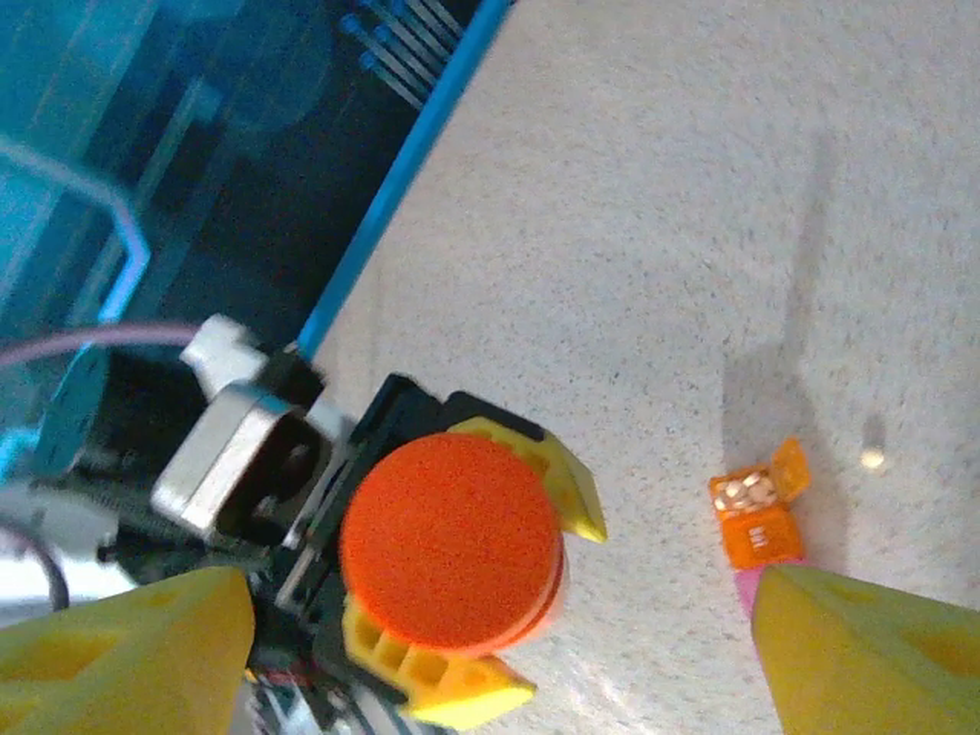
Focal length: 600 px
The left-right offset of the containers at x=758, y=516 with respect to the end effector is 15.4 centimetres to the right.
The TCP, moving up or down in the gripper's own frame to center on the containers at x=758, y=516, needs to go 15.8 centimetres down.
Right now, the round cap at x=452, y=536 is 4.6 centimetres from the gripper tips.
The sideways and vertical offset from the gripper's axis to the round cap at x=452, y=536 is 1.1 centimetres to the left and 2.3 centimetres down.
